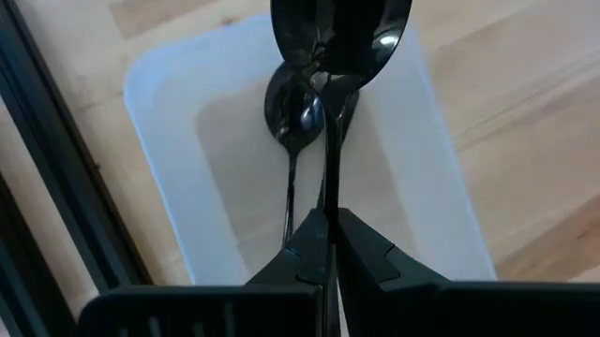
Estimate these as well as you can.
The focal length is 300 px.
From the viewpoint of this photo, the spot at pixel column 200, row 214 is 193 mm away.
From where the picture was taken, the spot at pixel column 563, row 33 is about 204 mm away.
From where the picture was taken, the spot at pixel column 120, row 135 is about 192 mm away.
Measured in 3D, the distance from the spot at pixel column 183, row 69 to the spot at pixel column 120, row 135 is 58 mm.
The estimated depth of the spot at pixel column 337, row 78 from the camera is 93 mm.
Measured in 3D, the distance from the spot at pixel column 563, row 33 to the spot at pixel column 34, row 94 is 341 mm.
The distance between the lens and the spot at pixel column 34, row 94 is 178 mm.
